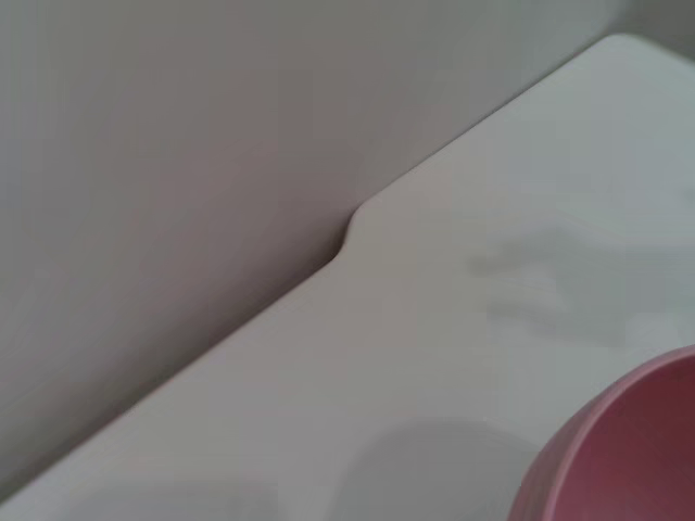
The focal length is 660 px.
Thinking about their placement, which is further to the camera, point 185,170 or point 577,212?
point 577,212

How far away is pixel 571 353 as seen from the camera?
0.410 metres

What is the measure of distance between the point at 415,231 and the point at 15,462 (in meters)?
0.287

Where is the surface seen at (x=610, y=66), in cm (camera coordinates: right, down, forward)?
(25.7, -18.7, 63.4)

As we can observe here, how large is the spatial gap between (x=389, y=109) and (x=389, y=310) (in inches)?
5.28

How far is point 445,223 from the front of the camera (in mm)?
483

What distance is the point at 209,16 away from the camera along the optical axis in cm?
28.4

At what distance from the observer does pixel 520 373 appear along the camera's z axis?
1.305 feet

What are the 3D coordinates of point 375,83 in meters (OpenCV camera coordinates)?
(0.022, -0.111, 0.409)

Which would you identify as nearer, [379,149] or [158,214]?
[158,214]

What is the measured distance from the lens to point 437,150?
53.5 centimetres

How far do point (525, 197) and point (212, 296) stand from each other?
0.821 feet

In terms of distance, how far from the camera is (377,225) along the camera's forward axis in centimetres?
47.9

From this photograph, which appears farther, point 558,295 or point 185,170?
point 558,295

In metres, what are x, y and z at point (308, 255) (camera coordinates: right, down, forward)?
(-0.022, -0.006, 0.470)

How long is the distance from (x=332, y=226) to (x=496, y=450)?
0.193 metres

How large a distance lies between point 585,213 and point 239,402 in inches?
11.49

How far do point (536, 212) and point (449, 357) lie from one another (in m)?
0.154

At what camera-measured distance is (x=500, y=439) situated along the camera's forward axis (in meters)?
0.369

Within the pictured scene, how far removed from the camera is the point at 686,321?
17.00 inches

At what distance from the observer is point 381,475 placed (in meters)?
0.351
